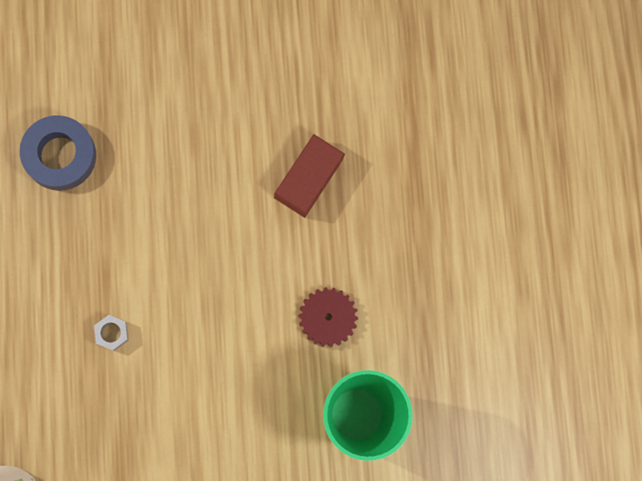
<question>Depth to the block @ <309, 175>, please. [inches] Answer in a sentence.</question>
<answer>The z-distance from the camera to the block @ <309, 175> is 36.2 in.</answer>
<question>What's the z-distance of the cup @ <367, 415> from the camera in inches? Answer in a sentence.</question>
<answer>The camera's distance to the cup @ <367, 415> comes out to 36.0 in.</answer>
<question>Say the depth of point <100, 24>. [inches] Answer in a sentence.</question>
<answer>Relative to the camera, point <100, 24> sits at a depth of 37.6 in.</answer>
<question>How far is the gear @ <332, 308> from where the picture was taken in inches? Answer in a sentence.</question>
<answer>Measured from the camera, the gear @ <332, 308> is 36.3 in away.</answer>
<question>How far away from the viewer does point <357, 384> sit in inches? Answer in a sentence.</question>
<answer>Along the camera's viewing axis, point <357, 384> is 34.9 in out.</answer>
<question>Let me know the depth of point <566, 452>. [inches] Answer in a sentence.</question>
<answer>The z-distance from the camera to point <566, 452> is 36.4 in.</answer>
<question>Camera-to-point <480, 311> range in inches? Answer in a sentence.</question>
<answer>By my estimate, point <480, 311> is 36.9 in from the camera.</answer>
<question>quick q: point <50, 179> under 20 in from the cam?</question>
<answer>Nope.</answer>
